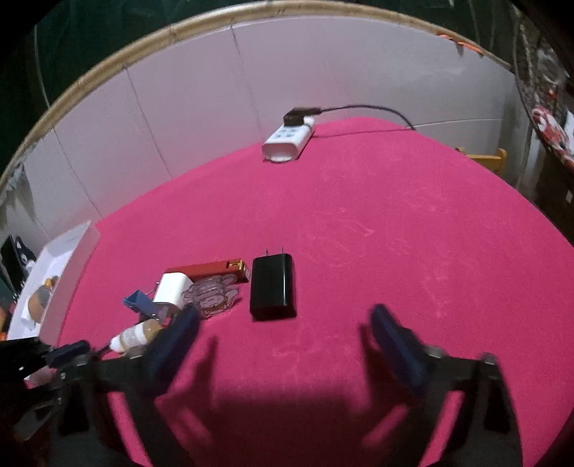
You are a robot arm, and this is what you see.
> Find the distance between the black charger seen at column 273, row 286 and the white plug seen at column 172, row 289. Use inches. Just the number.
3.1
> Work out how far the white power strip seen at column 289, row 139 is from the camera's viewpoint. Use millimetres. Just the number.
292
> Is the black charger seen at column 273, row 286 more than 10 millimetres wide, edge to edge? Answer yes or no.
yes
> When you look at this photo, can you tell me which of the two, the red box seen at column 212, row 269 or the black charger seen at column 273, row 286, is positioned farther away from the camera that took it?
red box
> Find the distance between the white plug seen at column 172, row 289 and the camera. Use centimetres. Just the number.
15.1
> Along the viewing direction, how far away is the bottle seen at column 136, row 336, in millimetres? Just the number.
134
